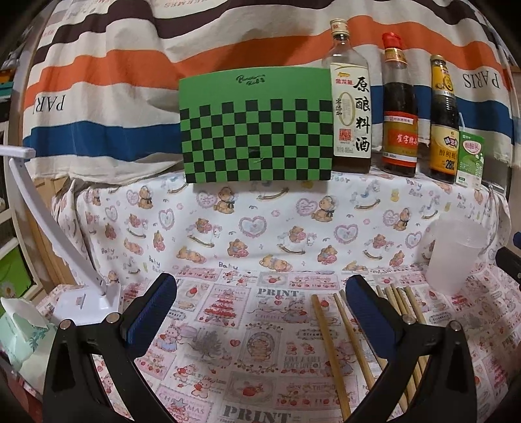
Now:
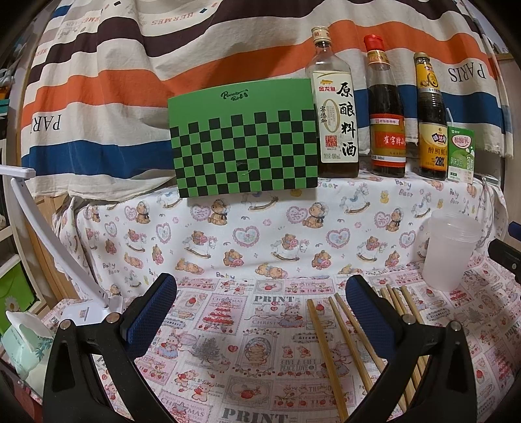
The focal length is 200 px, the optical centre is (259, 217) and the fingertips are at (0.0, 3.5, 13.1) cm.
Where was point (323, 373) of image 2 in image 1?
[327, 372]
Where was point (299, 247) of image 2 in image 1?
[306, 240]
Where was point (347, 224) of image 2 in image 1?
[356, 220]
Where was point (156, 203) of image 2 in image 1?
[160, 188]
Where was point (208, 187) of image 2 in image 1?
[217, 173]
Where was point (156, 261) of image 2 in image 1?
[157, 248]
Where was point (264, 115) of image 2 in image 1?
[280, 102]
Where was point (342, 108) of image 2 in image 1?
[358, 102]
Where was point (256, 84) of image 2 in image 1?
[274, 70]
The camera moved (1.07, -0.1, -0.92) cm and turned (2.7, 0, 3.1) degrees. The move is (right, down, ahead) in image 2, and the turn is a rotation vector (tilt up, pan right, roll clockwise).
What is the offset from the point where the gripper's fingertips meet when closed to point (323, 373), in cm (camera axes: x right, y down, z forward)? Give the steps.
In image 1: (327, 372)
Lens distortion: too large to triangulate
Depth by eye ≈ 13.8 cm
Right of the camera ≈ 6.0 cm
Down from the camera ≈ 14.7 cm
From the fingertips = (right, down, depth) - fingertips = (6.0, 14.7, 13.8) - (0.0, 3.5, 13.1) = (6.0, 11.2, 0.7) cm
Between the fingers? no
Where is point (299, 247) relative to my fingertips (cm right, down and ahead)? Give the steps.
In image 1: (306, 240)
Lens distortion: small
Corrected for the turn = (306, 240) rotated by (-2.7, 0, -3.1) degrees = (308, 247)
Parallax in x = 308 - 299 = 9 px, too small to triangulate
Depth by eye ≈ 28.2 cm
Right of the camera ≈ 5.8 cm
Down from the camera ≈ 4.3 cm
From the fingertips = (right, down, depth) - fingertips = (5.8, 4.3, 28.2) - (0.0, 3.5, 13.1) = (5.8, 0.8, 15.1) cm
Between the fingers? no
